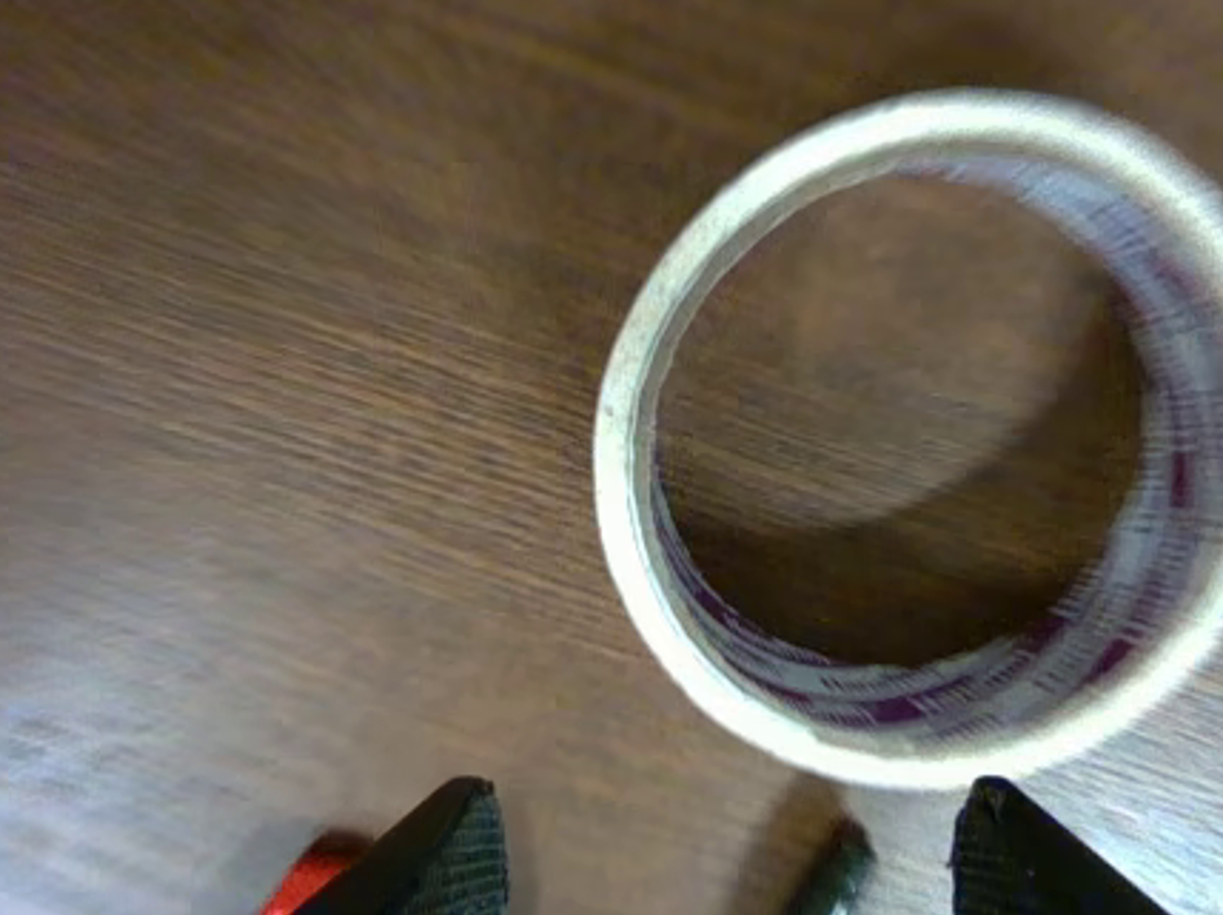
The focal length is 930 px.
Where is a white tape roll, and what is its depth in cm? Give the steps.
Position in the image: (996, 711)
Opposite edges: (712, 202), (1188, 678)
Apparent size = √((1188 - 712)² + (678 - 202)²) = 673 px
True size ≈ 8.9 cm
Distance from the camera = focal length · true size / apparent size = 930 · 8.9 / 673 = 12.3 cm
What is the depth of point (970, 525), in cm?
14.7
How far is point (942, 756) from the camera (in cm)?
12.9
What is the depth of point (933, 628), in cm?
15.1
